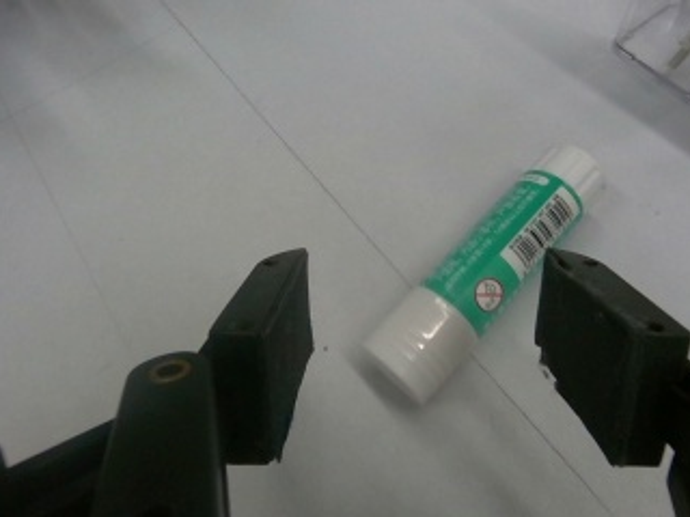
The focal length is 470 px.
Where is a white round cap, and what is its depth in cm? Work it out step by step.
Pixel: (423, 339)
Edge pixels: (391, 376), (451, 309)
Size in the image = √((451 - 391)² + (376 - 309)²) = 90 px
True size ≈ 2.6 cm
Distance from the camera = focal length × true size / size in the image = 470 × 2.6 / 90 = 13.6 cm
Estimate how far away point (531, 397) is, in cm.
14.6
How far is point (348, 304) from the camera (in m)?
0.165
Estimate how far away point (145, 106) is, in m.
0.214
